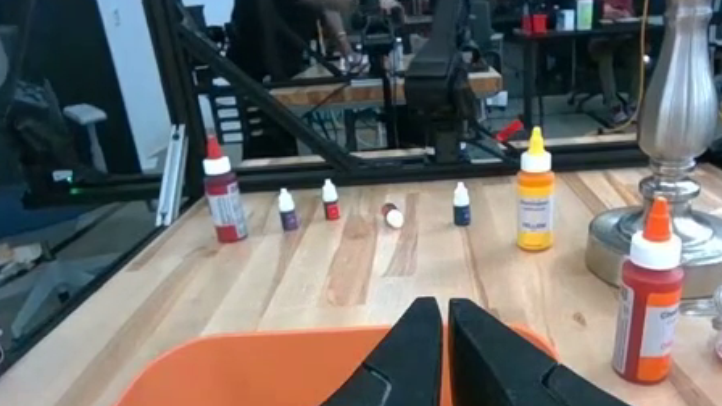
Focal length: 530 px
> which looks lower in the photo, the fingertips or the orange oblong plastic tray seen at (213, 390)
The orange oblong plastic tray seen at (213, 390) is lower in the photo.
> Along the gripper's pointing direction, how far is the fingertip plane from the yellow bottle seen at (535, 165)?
Approximately 38.6 cm.
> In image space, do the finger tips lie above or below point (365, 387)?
In the 2D image, the finger tips are above point (365, 387).
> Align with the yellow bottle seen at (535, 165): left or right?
Pretty sure it's right.
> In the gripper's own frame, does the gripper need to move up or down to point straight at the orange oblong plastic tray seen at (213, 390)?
Shift down.
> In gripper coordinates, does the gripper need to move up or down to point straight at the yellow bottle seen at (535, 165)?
It's down.
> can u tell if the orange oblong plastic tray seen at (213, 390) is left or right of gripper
Going by the photo, left.
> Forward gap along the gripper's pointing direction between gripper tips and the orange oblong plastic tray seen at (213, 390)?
13.7 cm along the approach axis.
